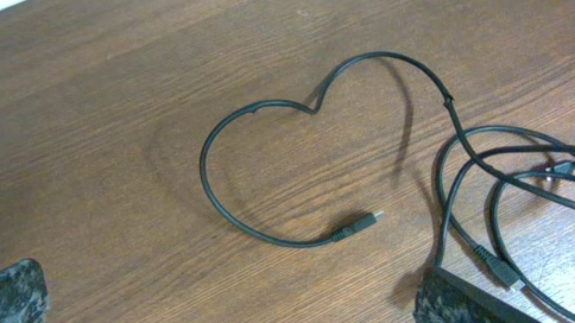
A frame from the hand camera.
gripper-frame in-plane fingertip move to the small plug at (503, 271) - 23.2 cm right / 17.2 cm down
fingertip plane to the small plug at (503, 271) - 18.2 cm
